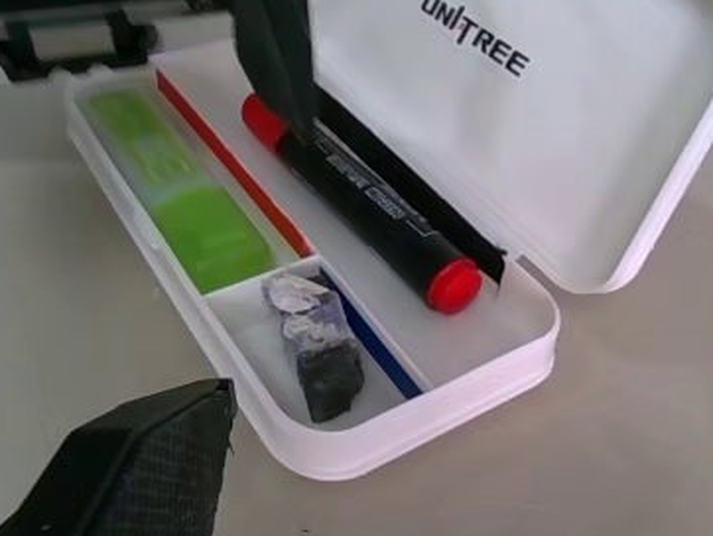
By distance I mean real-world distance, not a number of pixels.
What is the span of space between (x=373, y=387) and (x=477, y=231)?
0.060 metres

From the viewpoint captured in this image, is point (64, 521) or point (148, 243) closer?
point (64, 521)

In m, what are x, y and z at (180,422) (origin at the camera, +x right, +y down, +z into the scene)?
(-0.019, 0.017, 0.085)

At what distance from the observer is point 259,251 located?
237mm

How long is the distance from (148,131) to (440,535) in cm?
17.8

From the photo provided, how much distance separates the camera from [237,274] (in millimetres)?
233

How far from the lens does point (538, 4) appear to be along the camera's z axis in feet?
0.746

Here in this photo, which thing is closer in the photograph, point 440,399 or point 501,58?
point 440,399

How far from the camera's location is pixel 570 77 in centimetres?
21.9

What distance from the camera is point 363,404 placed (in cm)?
20.8

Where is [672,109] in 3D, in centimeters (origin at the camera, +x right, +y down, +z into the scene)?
(7.9, -4.0, 19.1)

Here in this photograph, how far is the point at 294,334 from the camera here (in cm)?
20.9

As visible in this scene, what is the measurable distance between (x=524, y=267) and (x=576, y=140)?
0.047 meters

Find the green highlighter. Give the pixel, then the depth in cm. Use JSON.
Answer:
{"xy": [172, 194], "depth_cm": 25.5}

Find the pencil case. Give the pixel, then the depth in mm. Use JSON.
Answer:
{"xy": [487, 164], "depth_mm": 248}

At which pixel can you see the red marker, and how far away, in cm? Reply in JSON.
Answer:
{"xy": [361, 205], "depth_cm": 25.0}

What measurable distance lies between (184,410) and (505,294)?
0.157 m

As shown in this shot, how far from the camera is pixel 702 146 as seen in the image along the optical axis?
18.5 cm

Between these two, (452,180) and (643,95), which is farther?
(452,180)

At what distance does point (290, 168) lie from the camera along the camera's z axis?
286 mm
